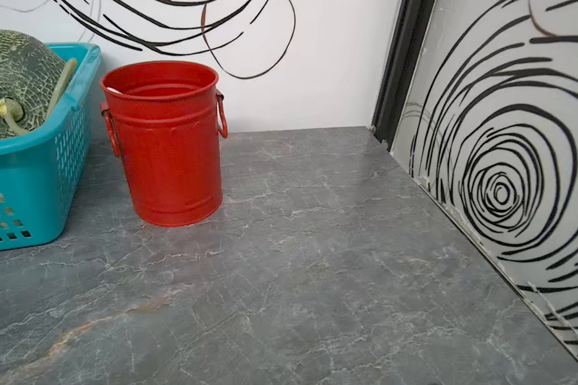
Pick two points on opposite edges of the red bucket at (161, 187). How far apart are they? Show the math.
True size ≈ 14.7 cm
Edges: (157, 61), (177, 225)
Size in the image = √((177 − 157)² + (225 − 61)²) = 165 px
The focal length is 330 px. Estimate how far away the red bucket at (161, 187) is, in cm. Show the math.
Distance from the camera = focal length × true size / size in the image = 330 × 14.7 / 165 = 29.4 cm
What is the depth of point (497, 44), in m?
0.333
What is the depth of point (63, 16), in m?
0.393
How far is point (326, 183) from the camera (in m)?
0.374
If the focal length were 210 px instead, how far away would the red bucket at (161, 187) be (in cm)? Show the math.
Distance from the camera = focal length × true size / size in the image = 210 × 14.7 / 165 = 18.7 cm
